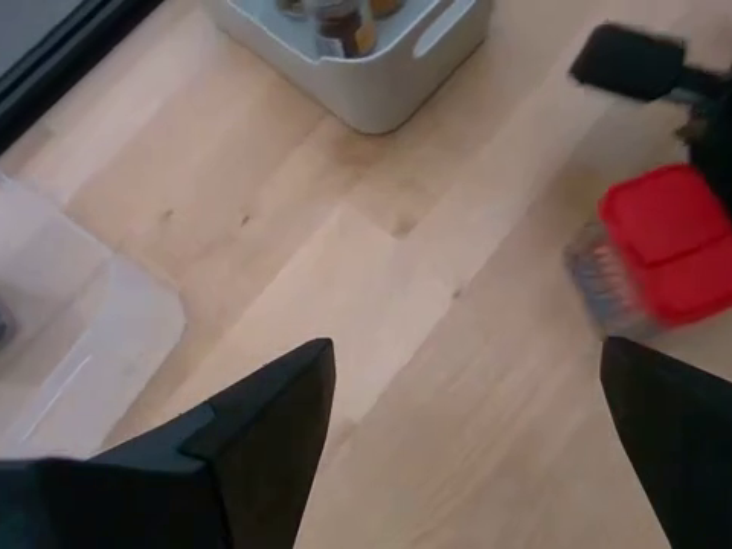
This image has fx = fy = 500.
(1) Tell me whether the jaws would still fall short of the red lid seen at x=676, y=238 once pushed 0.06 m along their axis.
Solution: Yes
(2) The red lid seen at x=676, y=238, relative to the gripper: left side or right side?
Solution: Right
